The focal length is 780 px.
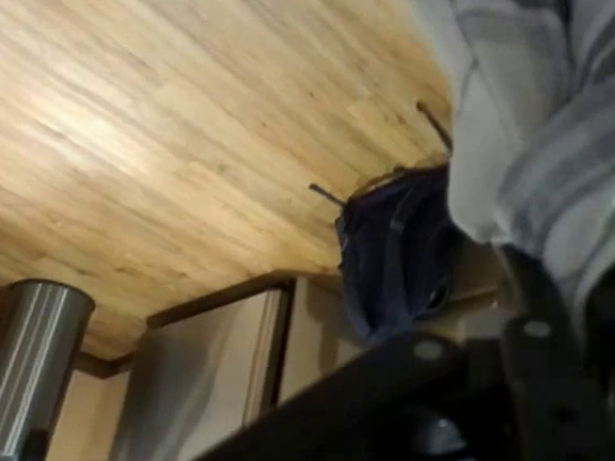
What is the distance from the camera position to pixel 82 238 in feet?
7.80

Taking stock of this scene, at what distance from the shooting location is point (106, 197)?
2.19 metres

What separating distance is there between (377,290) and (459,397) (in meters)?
1.84

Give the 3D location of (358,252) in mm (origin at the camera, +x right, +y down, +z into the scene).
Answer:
(135, 57, 2045)

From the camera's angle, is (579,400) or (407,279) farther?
(407,279)

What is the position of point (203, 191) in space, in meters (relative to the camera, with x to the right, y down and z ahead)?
(-0.267, -0.103, 2.114)

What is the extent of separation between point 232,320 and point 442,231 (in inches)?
31.96

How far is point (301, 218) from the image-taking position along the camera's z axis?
2179 millimetres

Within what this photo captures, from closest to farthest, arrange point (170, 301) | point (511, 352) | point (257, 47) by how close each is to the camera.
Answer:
point (511, 352)
point (257, 47)
point (170, 301)

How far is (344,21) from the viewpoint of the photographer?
5.420ft

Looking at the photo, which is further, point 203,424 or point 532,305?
point 203,424

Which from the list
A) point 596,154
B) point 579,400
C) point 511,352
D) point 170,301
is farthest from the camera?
point 170,301

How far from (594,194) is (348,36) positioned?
5.229ft

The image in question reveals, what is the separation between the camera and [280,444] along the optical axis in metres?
0.10

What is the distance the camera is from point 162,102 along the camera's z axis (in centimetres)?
185.8

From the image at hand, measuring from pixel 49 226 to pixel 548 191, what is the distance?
7.639ft

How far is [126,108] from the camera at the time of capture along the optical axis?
1883 millimetres

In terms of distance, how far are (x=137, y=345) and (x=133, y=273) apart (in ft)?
1.70

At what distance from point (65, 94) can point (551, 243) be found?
1851mm

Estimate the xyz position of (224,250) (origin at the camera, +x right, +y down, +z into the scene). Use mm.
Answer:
(-234, 57, 2336)

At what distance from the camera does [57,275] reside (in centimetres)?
257.5

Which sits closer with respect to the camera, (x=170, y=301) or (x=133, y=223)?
(x=133, y=223)

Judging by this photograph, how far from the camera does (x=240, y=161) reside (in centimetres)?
200.5
